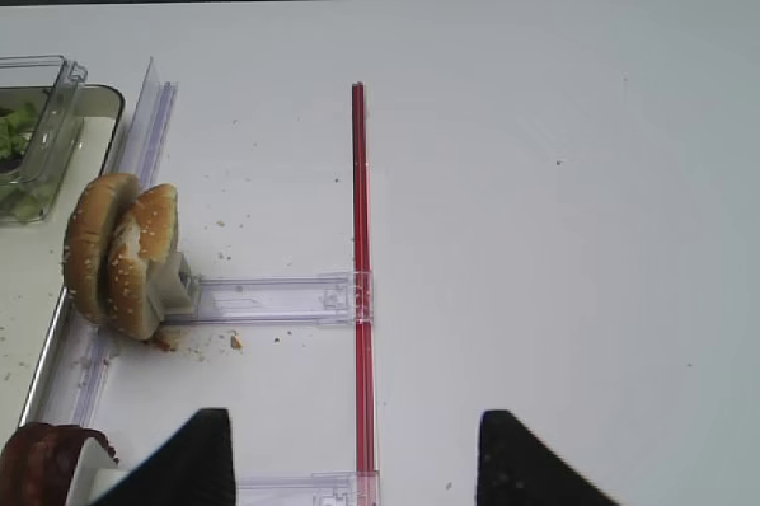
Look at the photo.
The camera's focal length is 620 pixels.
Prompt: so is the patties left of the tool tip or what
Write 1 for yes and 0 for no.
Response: 1

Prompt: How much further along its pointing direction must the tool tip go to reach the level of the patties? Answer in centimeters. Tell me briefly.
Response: Roughly 12.4cm ahead of the tips.

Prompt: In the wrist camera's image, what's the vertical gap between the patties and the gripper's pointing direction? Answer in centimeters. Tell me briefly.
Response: Should be 10.9cm down.

